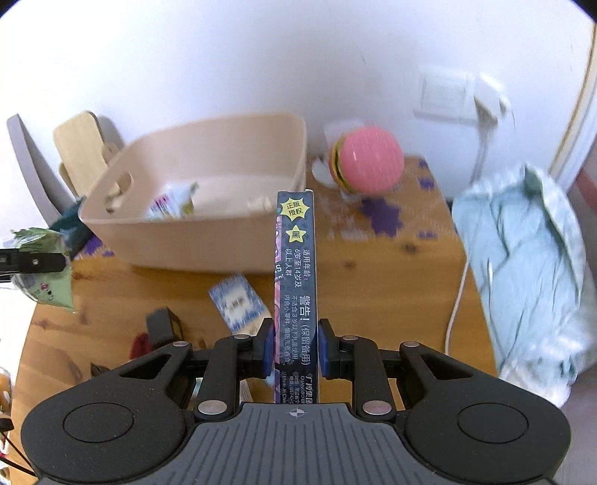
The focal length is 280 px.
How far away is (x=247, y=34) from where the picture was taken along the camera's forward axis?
0.30 meters

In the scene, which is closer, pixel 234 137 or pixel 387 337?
pixel 387 337

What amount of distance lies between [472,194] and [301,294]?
45.2 centimetres

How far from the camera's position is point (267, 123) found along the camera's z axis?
37.0 cm

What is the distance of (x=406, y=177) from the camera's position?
43.3cm

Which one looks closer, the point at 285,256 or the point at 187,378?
the point at 187,378

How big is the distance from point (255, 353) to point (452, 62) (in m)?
0.48

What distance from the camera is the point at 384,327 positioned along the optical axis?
294 mm

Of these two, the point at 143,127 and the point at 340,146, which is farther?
the point at 143,127

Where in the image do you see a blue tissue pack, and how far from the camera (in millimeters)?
[239, 304], 300 millimeters

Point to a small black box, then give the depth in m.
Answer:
[161,325], 0.281 m

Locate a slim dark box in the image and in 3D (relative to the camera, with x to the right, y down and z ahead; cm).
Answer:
(297, 269), at (-0.2, 0.3, 13.0)

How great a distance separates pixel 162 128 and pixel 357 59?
33.0 cm

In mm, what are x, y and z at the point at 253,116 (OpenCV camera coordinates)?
(-69, -213, 365)

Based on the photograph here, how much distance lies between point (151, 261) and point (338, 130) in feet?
1.07

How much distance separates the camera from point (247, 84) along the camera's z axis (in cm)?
37.3

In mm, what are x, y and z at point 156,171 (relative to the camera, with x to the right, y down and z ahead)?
(-260, -163, 437)

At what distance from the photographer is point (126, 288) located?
13.90 inches

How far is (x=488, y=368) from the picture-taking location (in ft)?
0.82

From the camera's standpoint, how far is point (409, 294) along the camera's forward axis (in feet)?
1.03
